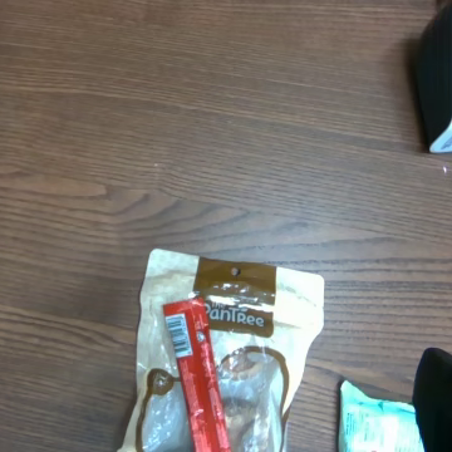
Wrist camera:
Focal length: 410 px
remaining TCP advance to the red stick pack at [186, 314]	19.1 centimetres
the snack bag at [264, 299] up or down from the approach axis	Down
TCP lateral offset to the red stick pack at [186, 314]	Left by 0.7 centimetres
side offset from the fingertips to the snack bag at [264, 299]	Right by 5.8 centimetres
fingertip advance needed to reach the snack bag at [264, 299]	21.0 centimetres
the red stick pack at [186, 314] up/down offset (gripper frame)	Down by 13.3 centimetres
